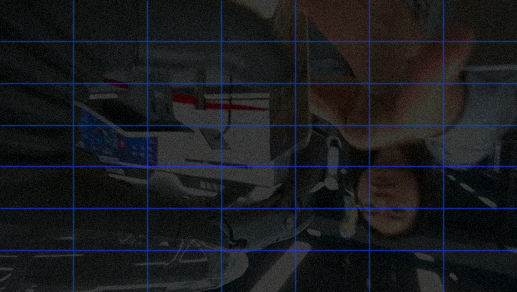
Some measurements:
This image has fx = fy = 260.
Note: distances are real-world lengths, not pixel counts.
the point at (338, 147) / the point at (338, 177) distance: 25 centimeters
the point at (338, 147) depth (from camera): 197 centimeters
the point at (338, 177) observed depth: 203 centimeters
